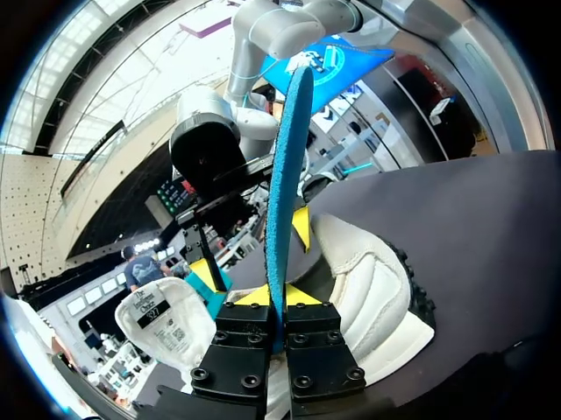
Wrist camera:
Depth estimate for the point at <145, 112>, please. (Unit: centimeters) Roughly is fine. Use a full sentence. The point at <145, 112> has a depth from the camera of 367 cm.
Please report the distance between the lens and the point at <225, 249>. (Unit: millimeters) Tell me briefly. The point at <225, 249> sits 2936 mm from the camera.
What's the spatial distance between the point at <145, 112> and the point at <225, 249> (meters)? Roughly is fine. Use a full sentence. The segment joining the point at <145, 112> and the point at <225, 249> has a length of 4.62 m.
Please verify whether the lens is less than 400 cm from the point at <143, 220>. no
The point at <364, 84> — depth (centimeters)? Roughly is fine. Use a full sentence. From the viewpoint of this photo, the point at <364, 84> is 130 cm away.
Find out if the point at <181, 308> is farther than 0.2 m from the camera no
